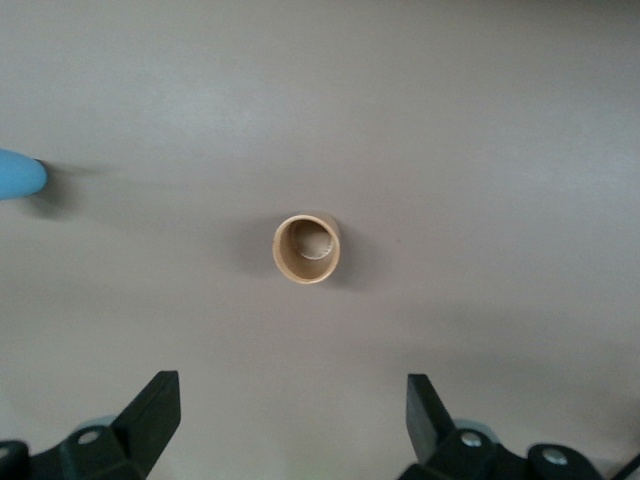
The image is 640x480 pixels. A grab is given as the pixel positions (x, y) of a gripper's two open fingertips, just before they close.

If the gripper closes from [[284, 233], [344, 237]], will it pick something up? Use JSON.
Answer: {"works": true}

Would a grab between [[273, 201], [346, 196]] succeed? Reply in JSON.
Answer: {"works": false, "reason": "slips"}

